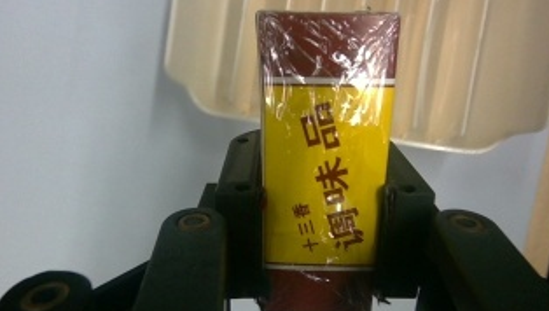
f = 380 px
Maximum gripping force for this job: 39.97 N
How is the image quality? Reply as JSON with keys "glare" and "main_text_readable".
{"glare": true, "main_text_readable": true}
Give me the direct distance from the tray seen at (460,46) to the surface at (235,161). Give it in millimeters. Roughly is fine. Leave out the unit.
275
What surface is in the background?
A plain, pale bluish-grey surface
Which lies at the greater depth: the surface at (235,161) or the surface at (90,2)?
surface at (90,2)
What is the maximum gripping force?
39.97 N
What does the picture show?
A dark gripper holds a shiny, plastic-wrapped yellow and brownish-red box with Chinese writing, with a cream ridged tray behind it.
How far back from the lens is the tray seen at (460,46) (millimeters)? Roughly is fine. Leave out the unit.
300
